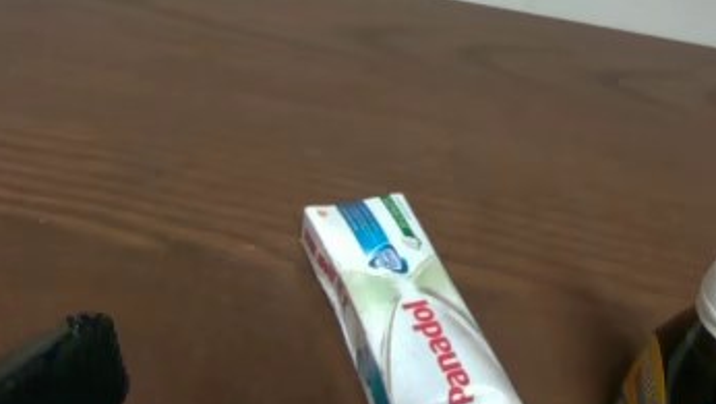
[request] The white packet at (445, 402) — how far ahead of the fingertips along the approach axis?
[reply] Approximately 0.100 m.
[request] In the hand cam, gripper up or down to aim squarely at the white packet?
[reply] The gripper should go down.
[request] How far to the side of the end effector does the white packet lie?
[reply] Close to 0.007 m to the right.
